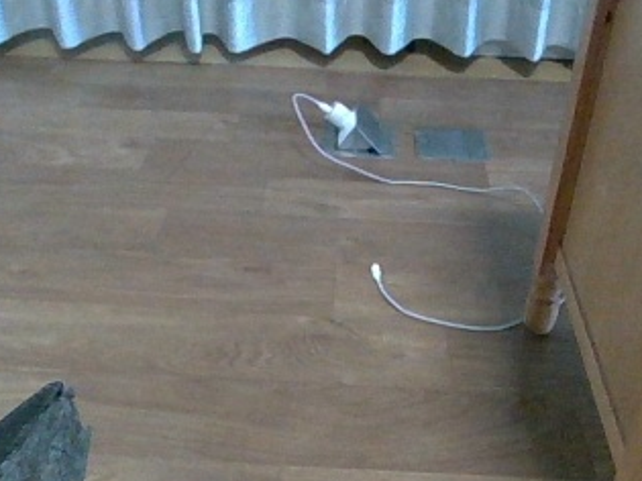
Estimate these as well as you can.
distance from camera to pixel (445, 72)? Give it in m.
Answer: Approximately 1.694 meters.
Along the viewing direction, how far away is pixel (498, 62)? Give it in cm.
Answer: The depth is 174.6 centimeters.
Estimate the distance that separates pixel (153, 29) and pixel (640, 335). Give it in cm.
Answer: The distance is about 133.3 centimeters.
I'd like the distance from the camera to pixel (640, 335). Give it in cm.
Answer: Around 58.9 centimeters.
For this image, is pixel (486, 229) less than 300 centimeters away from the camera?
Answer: yes
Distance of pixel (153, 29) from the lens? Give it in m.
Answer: I'd estimate 1.681 meters.
